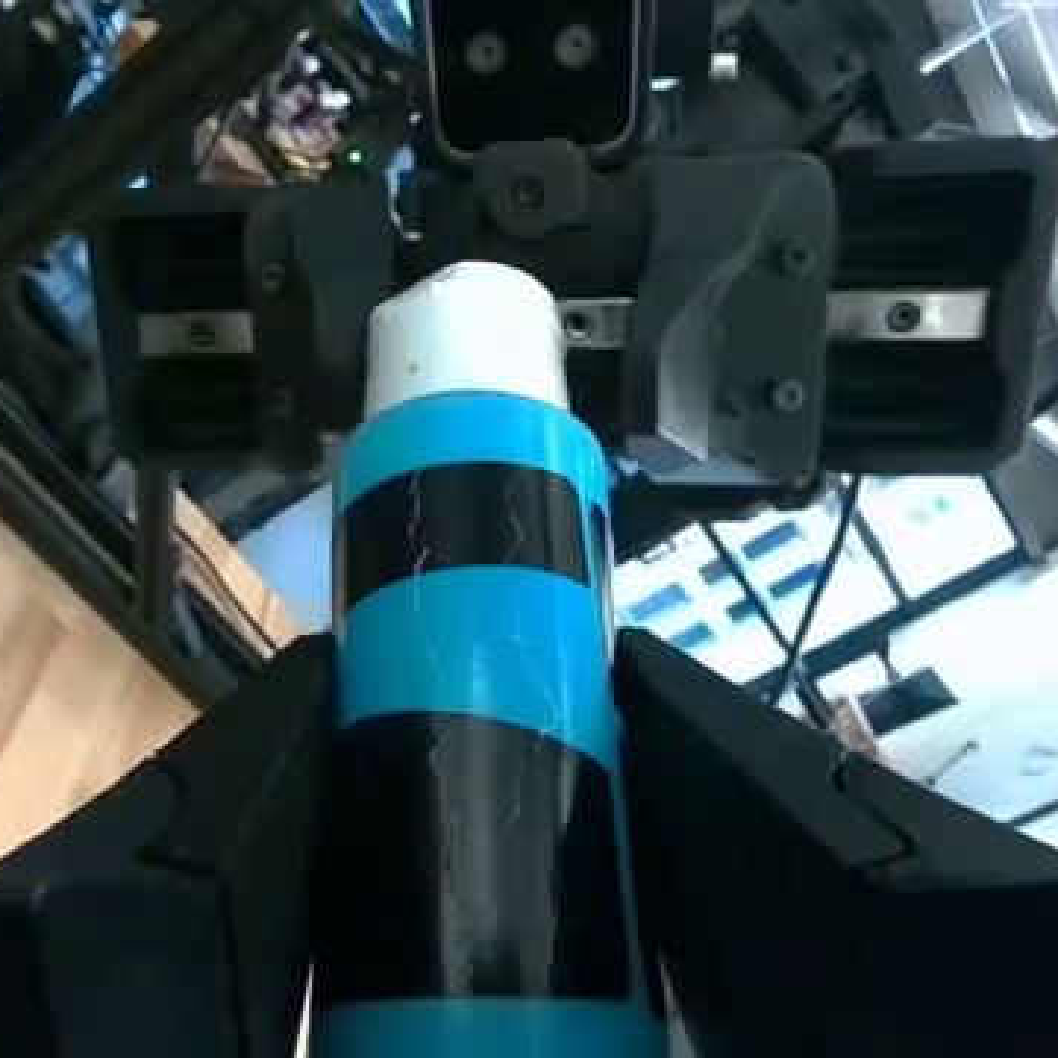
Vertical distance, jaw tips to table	33.0 centimetres
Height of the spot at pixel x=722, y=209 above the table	38.4 centimetres
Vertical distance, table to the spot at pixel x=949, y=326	41.0 centimetres
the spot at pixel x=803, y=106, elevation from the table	42.2 centimetres
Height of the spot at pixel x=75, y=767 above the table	0.0 centimetres
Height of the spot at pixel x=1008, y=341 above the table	41.6 centimetres
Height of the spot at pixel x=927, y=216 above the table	41.7 centimetres
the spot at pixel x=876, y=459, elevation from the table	38.7 centimetres
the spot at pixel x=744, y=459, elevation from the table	36.6 centimetres
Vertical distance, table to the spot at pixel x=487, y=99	36.1 centimetres
